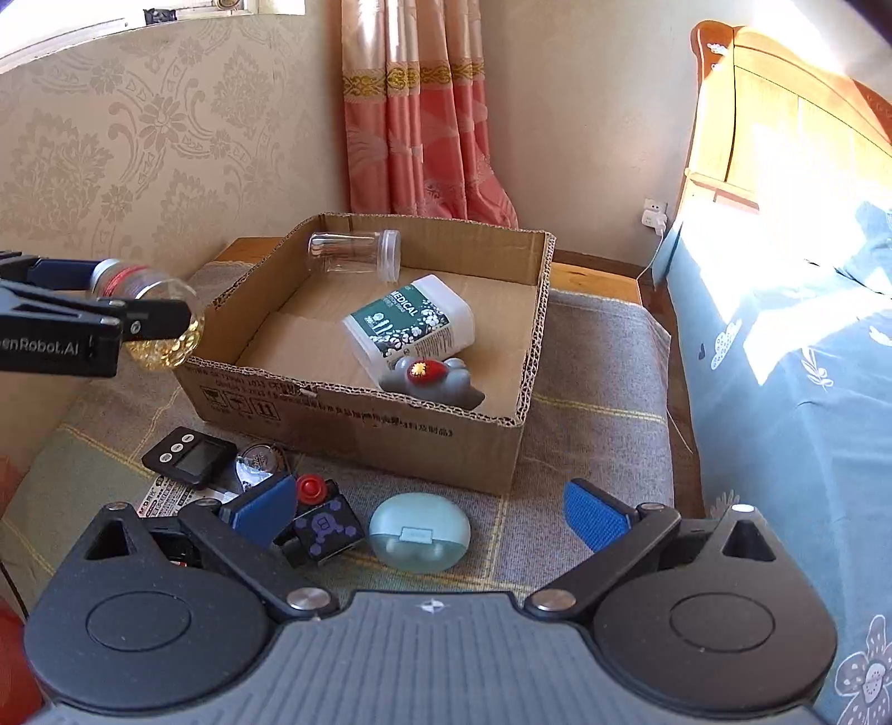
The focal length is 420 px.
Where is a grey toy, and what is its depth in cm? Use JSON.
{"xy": [435, 380], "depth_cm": 22.5}
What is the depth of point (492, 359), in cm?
33.3
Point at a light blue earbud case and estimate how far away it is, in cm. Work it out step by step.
Location: (420, 533)
Opposite edges: (368, 533), (470, 533)
Size in the image = 470 - 368 = 102 px
Real size ≈ 5.9 cm
Distance = focal length × real size / size in the image = 420 × 5.9 / 102 = 24.3 cm
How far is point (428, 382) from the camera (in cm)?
22.5
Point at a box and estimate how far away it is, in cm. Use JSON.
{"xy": [357, 430], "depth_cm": 24.6}
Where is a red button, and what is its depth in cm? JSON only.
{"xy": [311, 489], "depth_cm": 23.0}
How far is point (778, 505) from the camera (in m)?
0.43
